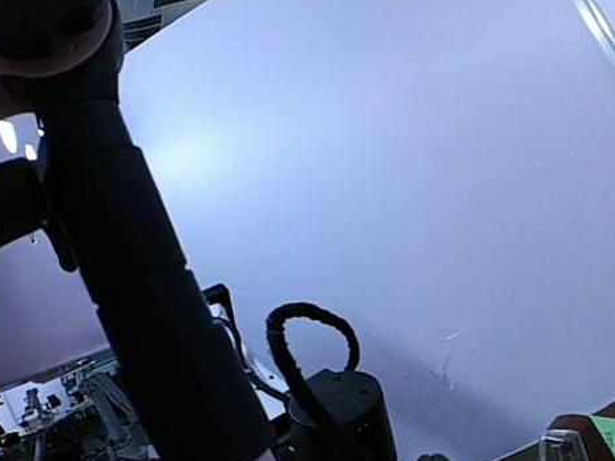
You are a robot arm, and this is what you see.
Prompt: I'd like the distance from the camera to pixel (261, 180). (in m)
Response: 0.738 m

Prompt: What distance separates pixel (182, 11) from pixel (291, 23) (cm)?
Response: 198.5 cm

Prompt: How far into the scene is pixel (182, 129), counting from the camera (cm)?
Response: 76.2 cm

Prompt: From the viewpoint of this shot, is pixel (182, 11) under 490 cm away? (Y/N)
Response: Y

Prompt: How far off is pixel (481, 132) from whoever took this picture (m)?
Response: 0.673 m

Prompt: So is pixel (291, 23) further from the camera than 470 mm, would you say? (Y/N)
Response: Y

